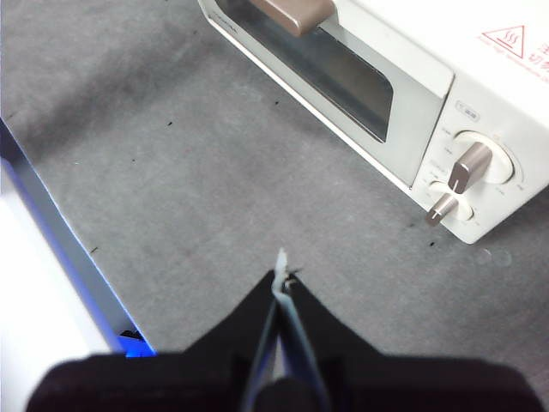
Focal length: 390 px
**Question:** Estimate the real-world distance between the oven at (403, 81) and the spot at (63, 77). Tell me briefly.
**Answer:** Looks like 44.2 centimetres.

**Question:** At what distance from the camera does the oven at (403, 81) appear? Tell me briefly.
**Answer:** 22.0 centimetres from the camera.

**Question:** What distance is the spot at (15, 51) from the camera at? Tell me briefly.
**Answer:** Depth: 51.5 centimetres.

